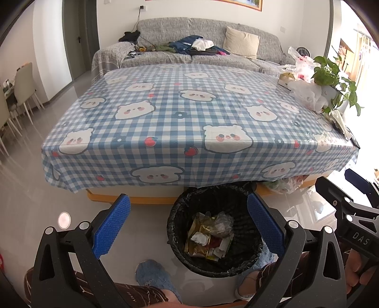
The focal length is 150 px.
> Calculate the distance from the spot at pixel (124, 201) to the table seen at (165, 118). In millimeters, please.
247 mm.
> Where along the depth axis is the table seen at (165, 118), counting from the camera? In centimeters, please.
31.6 cm.
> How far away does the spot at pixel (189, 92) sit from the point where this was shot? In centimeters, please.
41.2 cm.
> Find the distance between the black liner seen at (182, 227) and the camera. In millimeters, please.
431 mm.
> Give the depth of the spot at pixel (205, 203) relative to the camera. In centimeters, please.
48.3 cm.
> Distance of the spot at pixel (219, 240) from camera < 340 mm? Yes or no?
No.
